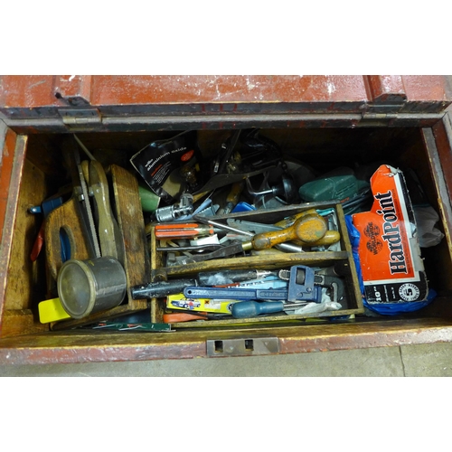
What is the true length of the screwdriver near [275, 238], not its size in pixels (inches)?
I'd put the screwdriver near [275, 238] at 9.7 inches.
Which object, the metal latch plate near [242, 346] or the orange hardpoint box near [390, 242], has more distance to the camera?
It's the orange hardpoint box.
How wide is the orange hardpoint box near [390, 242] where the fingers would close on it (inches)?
About 4.3 inches.
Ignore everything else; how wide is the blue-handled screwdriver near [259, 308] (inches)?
I'd estimate 1.0 inches.
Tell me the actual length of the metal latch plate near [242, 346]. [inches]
4.2 inches or so.
